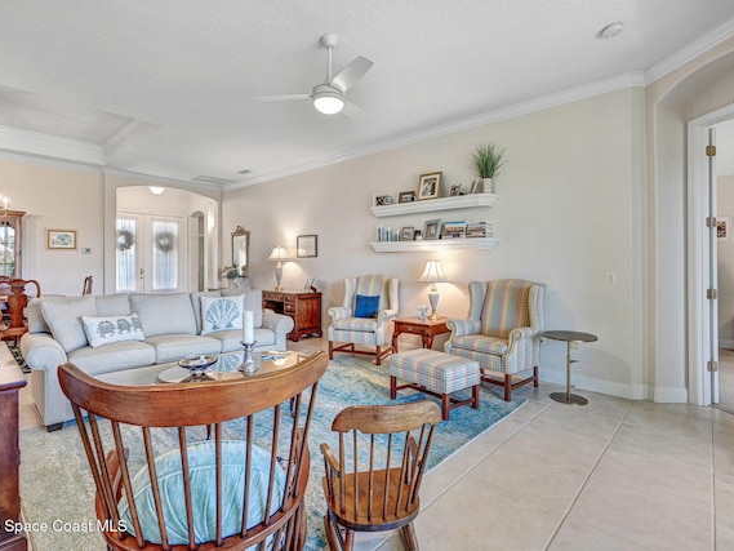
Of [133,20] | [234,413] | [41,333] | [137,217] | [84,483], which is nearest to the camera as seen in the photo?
[234,413]

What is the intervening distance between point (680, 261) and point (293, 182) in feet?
17.8

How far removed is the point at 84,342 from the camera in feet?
10.5

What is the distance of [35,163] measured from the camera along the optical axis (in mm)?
5905

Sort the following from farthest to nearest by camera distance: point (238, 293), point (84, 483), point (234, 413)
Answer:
point (238, 293) > point (84, 483) > point (234, 413)

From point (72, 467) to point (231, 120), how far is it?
3724 millimetres

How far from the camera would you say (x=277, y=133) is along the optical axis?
16.2ft

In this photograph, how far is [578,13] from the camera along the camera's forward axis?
2.60 metres

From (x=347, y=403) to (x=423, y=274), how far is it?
1925mm

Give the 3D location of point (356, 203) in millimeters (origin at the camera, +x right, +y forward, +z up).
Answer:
(-156, 5679, 1070)

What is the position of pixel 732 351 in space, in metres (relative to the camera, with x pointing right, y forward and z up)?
(5.04, 5.32, -1.05)

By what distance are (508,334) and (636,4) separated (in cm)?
266

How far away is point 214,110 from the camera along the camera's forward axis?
165 inches

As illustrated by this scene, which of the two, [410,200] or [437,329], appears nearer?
[437,329]

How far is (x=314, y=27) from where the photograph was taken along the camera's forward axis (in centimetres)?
274

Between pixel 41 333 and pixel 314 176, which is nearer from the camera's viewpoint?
pixel 41 333

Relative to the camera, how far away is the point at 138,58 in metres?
3.15

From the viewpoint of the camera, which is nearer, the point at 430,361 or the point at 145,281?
the point at 430,361

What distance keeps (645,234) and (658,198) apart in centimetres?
32

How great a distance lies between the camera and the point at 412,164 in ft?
16.5

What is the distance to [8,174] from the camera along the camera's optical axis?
5705mm

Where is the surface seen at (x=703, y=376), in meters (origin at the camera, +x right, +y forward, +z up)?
(2.83, 3.24, -0.85)

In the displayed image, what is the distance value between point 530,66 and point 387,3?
4.91 ft
